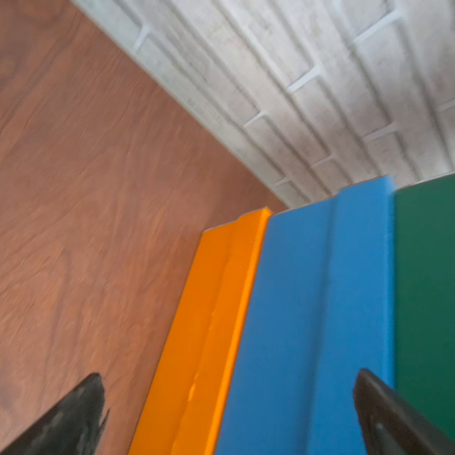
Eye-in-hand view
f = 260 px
From the wrist camera's point of view, how high or low is the bottom orange box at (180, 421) relative to the gripper's aim? Answer in millimeters. Format: JSON Positive means down. Answer: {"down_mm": 149}
Looking down the gripper's axis, how far ahead of the tips is the bottom orange box? Answer in millimeters. Format: JSON Answer: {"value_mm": 68}
How far apart sideways are the gripper tips and the bottom orange box, and in what direction? Answer in millimeters. Format: JSON Positive means right. Answer: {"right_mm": -45}
